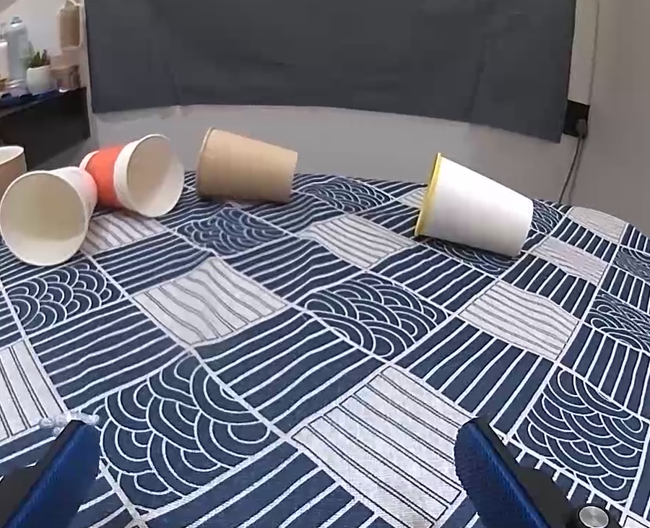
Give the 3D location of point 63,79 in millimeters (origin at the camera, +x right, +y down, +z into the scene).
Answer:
(-625, -477, 896)

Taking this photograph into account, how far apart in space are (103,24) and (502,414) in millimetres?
1124

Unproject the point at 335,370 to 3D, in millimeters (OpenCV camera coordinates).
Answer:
(6, 55, 228)

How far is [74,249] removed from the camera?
11.89 inches

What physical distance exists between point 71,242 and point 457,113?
0.90 meters

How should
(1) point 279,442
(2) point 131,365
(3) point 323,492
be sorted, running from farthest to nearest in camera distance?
(2) point 131,365
(1) point 279,442
(3) point 323,492

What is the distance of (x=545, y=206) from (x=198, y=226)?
400 millimetres

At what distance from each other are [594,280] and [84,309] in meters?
0.42

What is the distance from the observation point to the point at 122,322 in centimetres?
24.7

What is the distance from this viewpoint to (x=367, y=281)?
314 mm

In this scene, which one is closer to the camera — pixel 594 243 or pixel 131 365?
pixel 131 365

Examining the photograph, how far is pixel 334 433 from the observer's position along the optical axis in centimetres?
19.0

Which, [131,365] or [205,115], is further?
[205,115]

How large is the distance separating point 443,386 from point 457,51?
90.1cm

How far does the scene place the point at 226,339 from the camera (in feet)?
0.80

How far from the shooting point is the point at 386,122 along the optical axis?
0.98m

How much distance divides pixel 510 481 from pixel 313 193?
396 millimetres

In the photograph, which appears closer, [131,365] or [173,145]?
[131,365]

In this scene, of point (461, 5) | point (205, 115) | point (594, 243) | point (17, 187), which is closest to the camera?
point (17, 187)

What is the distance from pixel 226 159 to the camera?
393 mm

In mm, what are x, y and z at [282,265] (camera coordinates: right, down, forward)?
(-31, 1, 323)

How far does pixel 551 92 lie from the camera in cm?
93.2

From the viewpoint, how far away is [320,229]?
382 millimetres
